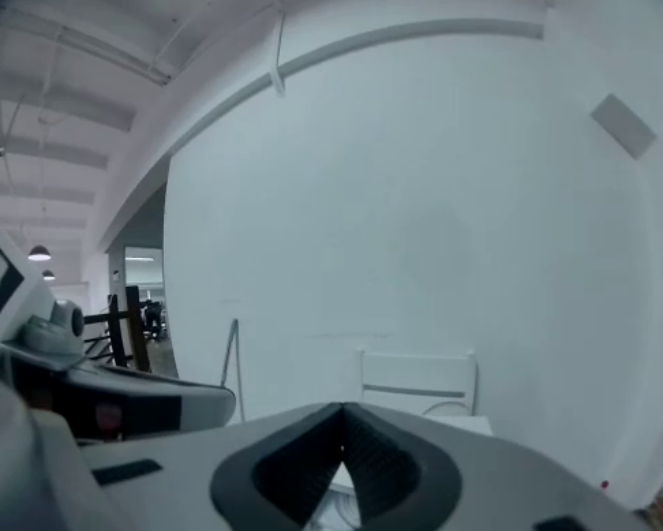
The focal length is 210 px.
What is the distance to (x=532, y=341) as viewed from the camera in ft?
1.282

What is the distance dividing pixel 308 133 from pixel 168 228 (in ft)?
3.516

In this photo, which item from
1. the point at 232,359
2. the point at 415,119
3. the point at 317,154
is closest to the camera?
the point at 415,119

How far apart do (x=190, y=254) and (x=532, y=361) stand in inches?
59.20

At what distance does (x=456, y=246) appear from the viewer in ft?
1.670

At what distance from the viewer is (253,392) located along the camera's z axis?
0.798 metres

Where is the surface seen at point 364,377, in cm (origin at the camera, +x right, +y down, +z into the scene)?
(10.3, 34.8, 57.9)

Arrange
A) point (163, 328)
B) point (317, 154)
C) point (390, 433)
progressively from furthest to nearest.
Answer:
point (163, 328) → point (317, 154) → point (390, 433)

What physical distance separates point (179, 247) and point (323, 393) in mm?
1121

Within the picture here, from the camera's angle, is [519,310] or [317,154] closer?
[519,310]

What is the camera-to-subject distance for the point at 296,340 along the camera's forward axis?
0.706 metres

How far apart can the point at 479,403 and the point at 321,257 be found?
673 mm

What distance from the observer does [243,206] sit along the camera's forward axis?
0.850m

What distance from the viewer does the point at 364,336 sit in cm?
59.9

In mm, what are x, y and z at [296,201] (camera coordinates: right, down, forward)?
(-124, -230, 735)

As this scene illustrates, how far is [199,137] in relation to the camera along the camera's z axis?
1.085m

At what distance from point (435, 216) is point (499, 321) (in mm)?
340

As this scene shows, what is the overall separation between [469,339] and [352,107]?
2.804ft

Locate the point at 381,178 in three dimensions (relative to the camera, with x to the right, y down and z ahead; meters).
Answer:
(0.149, -0.271, 0.612)

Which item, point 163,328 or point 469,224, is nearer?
point 469,224

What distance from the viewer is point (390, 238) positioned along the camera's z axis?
58.8cm

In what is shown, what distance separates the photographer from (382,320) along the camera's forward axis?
581 mm

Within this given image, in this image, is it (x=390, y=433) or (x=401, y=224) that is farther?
(x=401, y=224)
